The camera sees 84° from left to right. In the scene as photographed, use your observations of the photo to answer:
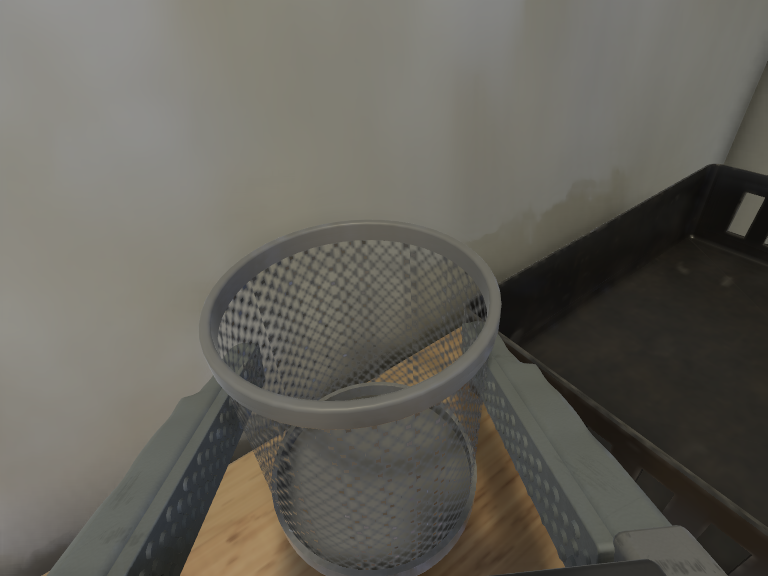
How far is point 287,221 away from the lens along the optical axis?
195 millimetres

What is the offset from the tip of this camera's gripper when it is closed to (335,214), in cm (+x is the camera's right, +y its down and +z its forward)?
(-1.6, -6.1, 4.2)

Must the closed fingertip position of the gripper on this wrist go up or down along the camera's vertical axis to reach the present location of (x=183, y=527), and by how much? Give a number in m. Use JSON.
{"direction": "down", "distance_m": 0.027}

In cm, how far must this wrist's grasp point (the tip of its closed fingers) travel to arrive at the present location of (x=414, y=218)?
10.1

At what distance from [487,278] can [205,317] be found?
77 millimetres

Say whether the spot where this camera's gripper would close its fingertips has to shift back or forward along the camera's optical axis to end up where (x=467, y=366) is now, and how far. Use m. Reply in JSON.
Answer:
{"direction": "back", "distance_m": 0.072}

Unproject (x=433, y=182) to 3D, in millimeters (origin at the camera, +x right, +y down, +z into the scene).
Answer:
(27, -59, 235)

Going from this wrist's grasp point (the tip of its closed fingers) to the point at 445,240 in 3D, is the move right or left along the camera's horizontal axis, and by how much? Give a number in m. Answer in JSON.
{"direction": "right", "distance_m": 0.028}

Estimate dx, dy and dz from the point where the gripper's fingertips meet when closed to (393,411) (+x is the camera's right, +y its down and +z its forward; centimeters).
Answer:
(1.0, 0.1, -7.8)

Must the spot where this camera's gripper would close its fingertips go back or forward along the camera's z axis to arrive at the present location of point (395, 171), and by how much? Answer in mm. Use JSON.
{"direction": "forward", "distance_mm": 50}

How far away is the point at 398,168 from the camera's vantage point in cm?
21.6

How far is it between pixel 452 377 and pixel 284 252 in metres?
0.08

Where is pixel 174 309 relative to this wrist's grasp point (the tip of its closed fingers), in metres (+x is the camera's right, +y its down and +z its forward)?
(-0.083, -0.016, 0.018)

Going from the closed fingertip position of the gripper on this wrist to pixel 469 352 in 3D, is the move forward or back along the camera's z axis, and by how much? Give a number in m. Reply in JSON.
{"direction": "back", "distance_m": 0.070}

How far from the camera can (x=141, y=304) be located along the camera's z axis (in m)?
0.17

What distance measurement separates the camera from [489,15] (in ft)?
0.67

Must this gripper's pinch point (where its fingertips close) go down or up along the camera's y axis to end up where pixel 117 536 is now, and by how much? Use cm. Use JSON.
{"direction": "down", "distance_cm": 2.1}

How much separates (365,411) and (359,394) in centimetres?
12.2

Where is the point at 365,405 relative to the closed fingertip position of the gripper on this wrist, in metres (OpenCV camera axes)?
(0.005, -0.001, -0.080)

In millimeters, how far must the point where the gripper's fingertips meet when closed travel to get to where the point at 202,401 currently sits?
63
